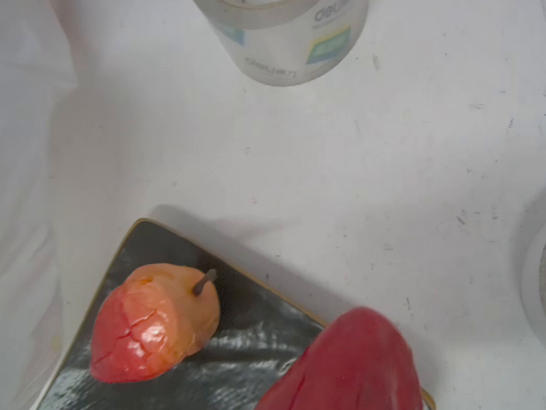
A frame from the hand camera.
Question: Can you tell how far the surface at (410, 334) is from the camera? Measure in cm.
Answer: 17.5 centimeters.

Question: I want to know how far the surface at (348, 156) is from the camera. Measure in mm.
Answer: 206 millimeters.

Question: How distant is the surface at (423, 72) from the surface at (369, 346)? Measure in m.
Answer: 0.171 meters.

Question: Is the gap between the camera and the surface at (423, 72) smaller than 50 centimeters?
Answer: Yep.

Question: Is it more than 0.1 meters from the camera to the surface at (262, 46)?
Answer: Yep.

